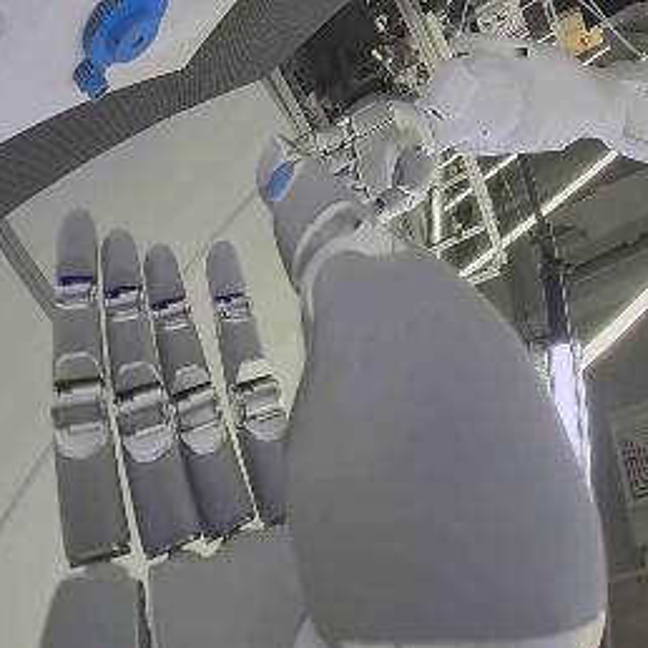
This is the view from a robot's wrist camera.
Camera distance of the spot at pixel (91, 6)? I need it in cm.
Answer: 12.8 cm
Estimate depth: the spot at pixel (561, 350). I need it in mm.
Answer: 559 mm
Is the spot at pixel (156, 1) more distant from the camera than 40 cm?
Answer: no
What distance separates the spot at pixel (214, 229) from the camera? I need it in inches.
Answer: 44.1 in
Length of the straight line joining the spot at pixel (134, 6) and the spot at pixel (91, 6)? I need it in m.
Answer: 0.026 m
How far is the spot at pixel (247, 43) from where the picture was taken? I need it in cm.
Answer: 39.9 cm
